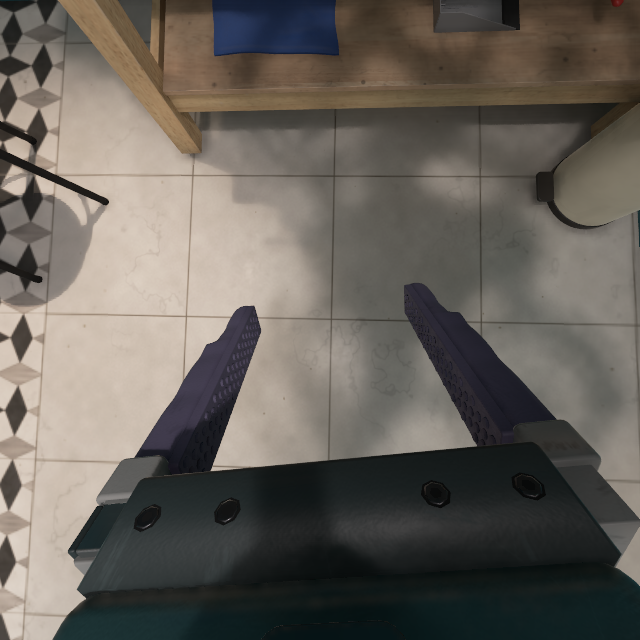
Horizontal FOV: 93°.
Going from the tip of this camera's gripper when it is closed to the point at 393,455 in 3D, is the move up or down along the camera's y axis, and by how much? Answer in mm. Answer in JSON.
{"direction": "down", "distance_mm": 33}

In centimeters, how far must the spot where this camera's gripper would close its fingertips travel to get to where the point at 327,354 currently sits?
82.3

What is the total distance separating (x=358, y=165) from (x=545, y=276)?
705 mm

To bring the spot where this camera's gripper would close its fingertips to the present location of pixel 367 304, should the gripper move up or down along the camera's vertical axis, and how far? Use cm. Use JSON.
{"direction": "up", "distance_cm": 4.4}

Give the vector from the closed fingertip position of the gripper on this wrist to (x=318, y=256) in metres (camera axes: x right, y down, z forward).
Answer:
(-0.010, -0.203, 0.833)

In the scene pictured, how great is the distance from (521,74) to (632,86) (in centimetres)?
30.0

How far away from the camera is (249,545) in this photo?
49mm

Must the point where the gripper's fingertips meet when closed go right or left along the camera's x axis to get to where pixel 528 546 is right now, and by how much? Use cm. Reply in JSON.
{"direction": "right", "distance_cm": 2.4}

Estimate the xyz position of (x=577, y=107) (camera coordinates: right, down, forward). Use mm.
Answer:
(849, -701, 1001)

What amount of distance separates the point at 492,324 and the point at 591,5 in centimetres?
84.4

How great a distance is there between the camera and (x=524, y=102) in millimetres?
835

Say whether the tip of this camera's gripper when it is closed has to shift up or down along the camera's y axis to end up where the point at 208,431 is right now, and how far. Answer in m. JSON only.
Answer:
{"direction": "down", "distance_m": 0.042}

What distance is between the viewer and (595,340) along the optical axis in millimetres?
957

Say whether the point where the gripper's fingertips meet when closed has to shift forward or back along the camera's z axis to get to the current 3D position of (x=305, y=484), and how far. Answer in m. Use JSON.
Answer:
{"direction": "back", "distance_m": 0.111}

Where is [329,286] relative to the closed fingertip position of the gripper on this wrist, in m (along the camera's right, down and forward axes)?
(0.026, -0.104, 0.826)

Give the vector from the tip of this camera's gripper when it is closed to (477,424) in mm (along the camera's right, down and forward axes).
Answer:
(39, 36, -82)

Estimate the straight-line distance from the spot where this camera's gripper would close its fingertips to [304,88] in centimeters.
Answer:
85.0

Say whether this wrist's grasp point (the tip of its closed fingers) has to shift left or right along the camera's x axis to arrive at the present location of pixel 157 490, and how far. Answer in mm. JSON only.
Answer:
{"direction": "left", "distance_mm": 38}

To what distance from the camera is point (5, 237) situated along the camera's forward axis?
104.0 cm

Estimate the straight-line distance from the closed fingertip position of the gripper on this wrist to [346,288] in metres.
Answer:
0.834
